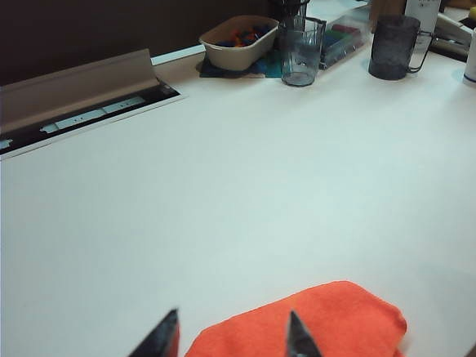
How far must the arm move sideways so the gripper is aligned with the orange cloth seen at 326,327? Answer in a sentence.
To line the gripper up with the orange cloth seen at 326,327, it needs to move 0.057 m right.
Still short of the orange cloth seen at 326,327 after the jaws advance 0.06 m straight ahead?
yes
